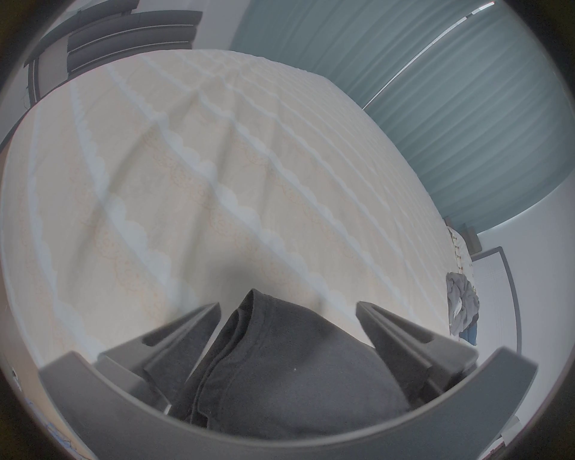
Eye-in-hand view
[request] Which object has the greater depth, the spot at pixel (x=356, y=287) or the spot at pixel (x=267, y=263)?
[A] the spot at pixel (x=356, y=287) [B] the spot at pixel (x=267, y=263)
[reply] A
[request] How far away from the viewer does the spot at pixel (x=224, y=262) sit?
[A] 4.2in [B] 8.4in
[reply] A
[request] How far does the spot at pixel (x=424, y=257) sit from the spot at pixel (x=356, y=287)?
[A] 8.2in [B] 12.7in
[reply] B
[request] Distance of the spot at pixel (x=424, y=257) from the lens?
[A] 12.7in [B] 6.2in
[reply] A
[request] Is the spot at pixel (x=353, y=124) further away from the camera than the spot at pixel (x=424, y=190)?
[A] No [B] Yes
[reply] A
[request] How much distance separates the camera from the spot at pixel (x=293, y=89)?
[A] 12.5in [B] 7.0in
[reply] A
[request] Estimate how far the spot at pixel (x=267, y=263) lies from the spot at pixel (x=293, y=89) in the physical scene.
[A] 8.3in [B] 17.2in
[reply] B
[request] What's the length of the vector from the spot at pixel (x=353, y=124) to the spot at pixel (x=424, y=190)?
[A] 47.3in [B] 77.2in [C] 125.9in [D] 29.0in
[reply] D
